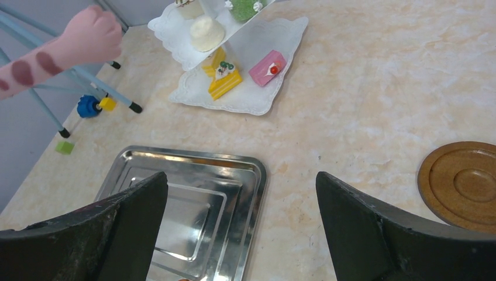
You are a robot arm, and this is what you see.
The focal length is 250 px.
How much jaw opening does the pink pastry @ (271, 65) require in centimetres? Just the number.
4.0
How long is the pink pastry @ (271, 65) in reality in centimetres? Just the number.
6.9
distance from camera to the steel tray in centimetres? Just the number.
42.4
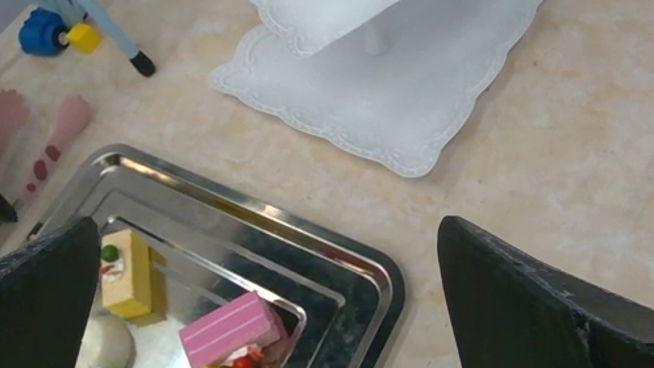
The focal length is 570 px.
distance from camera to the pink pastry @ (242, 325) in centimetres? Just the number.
40.7
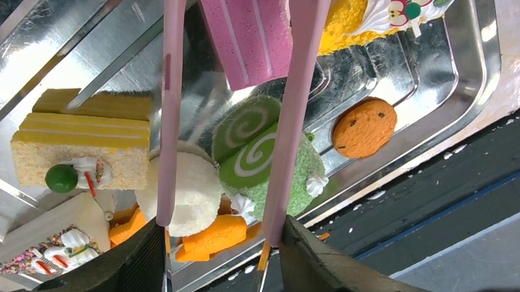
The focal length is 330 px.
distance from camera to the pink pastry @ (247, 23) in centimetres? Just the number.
14.0
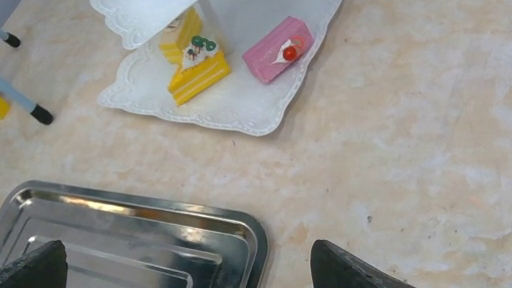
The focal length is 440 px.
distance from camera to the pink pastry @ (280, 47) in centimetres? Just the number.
43.2
